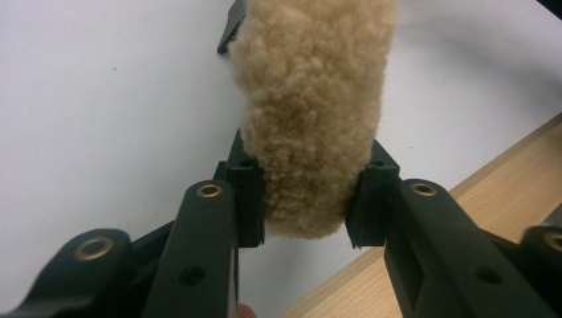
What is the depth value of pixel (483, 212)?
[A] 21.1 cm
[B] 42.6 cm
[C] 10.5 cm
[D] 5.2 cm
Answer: [A] 21.1 cm
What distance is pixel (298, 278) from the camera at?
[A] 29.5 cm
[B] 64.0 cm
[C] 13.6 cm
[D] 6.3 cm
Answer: [C] 13.6 cm
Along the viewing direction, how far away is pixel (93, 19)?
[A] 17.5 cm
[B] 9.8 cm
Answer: [A] 17.5 cm
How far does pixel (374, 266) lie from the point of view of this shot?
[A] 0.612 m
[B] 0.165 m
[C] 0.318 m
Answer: [B] 0.165 m
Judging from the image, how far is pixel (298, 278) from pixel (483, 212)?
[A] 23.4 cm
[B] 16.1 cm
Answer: [B] 16.1 cm
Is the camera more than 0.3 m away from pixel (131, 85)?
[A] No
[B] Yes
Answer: [A] No
